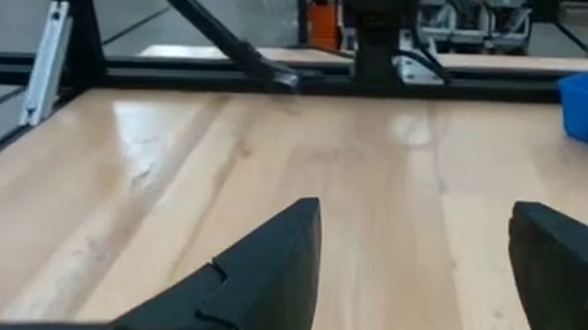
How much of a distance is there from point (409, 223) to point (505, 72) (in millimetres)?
346

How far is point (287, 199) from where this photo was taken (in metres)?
0.440

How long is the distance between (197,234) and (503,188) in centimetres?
25.7

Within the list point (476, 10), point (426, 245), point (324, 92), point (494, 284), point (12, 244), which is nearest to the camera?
point (494, 284)

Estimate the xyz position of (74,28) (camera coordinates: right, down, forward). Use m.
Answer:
(-0.257, -0.164, 0.641)

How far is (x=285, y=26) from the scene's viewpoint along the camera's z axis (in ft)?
9.373

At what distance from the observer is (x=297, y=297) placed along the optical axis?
3.37 inches

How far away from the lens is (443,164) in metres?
0.478

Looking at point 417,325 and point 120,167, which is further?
point 120,167

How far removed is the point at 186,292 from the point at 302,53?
722 mm

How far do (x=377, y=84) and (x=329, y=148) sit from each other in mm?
147

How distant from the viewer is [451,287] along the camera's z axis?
336 millimetres

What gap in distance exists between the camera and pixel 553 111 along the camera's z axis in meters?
0.574

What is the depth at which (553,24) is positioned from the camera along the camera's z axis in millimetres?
3378

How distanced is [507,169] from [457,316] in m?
0.199

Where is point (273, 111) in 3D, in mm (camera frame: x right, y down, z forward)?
(-22, -62, 602)

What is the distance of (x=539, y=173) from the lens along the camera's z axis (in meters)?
0.454

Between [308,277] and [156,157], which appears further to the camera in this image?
[156,157]

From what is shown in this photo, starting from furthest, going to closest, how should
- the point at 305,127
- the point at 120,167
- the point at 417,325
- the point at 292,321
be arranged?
1. the point at 305,127
2. the point at 120,167
3. the point at 417,325
4. the point at 292,321

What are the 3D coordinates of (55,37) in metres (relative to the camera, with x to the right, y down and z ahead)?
(-0.268, -0.146, 0.618)

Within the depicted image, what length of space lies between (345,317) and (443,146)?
249 millimetres

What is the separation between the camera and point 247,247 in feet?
0.271

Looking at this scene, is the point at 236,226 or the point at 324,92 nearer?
the point at 236,226
